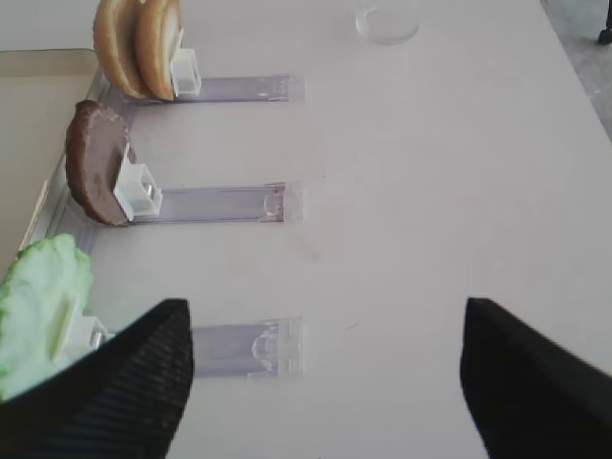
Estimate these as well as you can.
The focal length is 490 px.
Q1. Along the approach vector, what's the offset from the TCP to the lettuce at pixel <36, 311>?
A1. About 5.2 inches.

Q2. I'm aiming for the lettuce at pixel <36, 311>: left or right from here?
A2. Left, no doubt.

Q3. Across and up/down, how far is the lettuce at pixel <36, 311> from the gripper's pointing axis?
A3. Go 6.2 inches to the left and 2.9 inches down.

